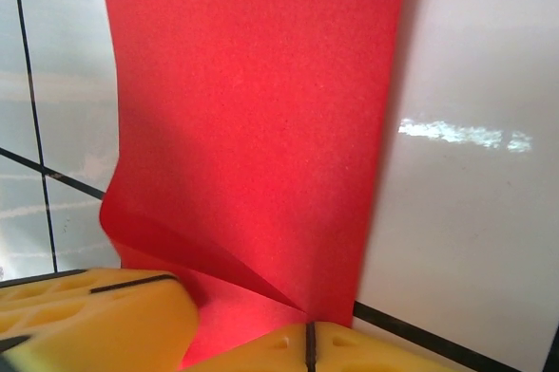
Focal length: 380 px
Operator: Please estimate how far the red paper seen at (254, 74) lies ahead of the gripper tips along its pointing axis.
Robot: 2.2 cm
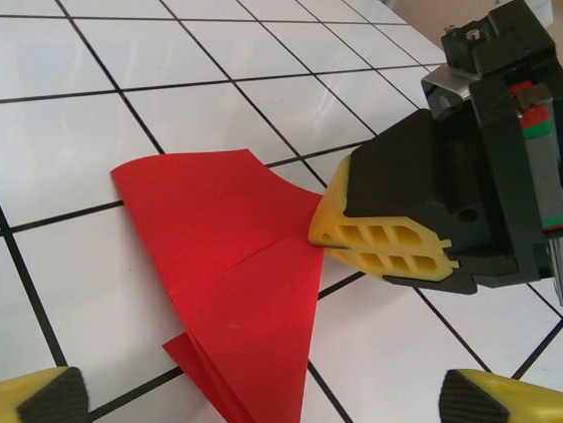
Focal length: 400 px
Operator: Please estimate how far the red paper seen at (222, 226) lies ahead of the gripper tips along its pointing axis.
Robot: 13.2 cm
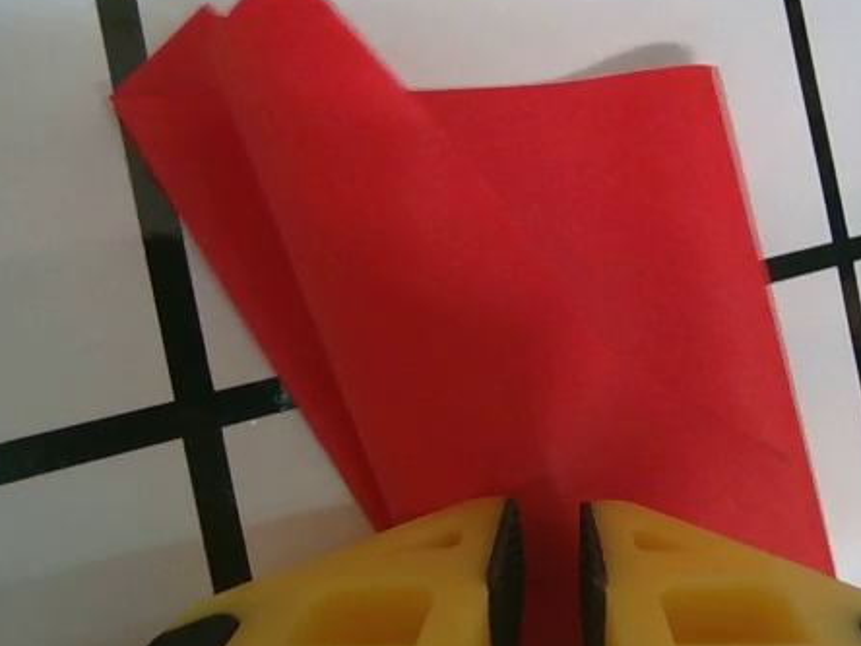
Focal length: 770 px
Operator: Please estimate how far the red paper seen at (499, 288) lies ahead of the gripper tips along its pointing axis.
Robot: 1.3 cm
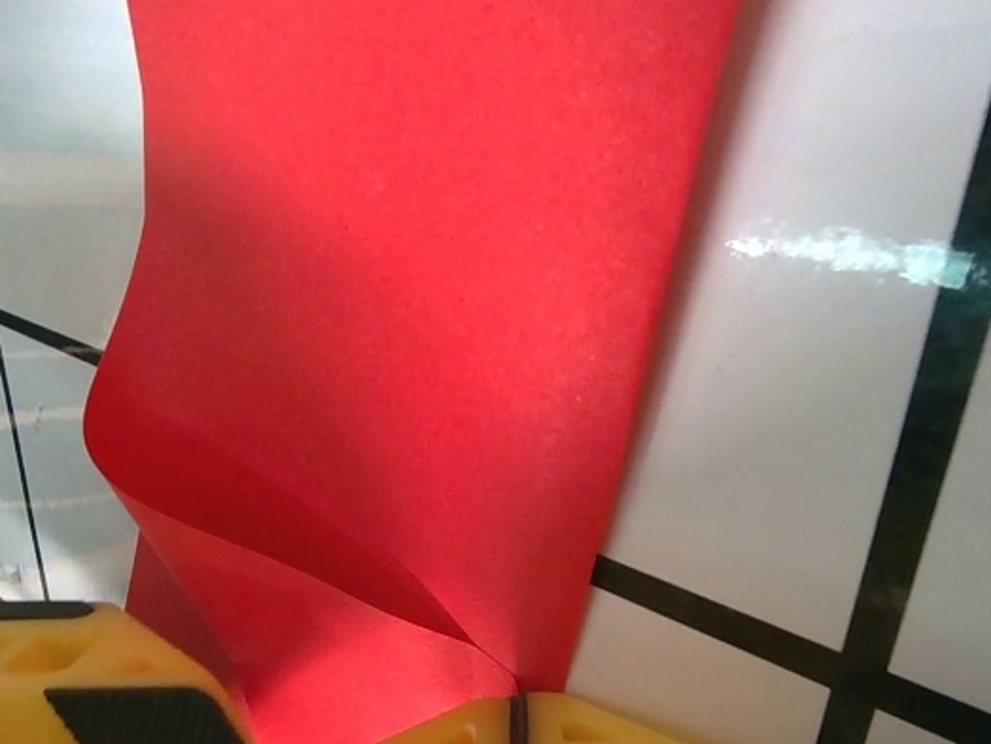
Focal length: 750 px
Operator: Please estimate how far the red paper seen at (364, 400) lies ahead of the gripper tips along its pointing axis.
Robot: 2.2 cm
